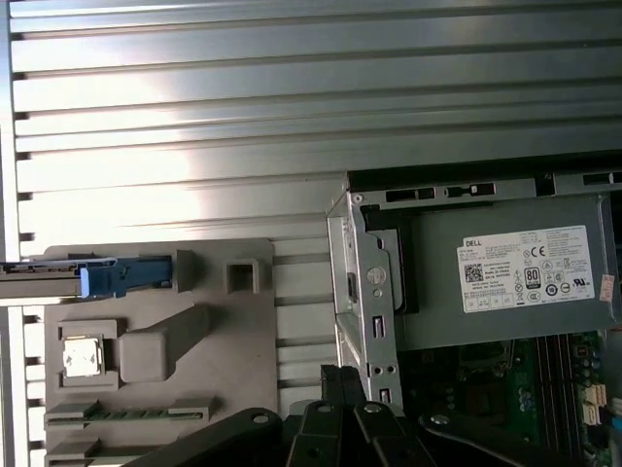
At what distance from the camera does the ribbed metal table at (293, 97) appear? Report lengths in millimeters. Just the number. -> 380
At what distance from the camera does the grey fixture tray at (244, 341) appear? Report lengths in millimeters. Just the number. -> 367
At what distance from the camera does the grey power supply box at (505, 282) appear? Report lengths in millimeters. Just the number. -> 220
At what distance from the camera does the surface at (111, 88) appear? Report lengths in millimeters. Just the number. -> 377
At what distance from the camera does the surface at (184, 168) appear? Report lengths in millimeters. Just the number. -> 376
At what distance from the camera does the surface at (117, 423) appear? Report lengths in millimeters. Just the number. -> 360
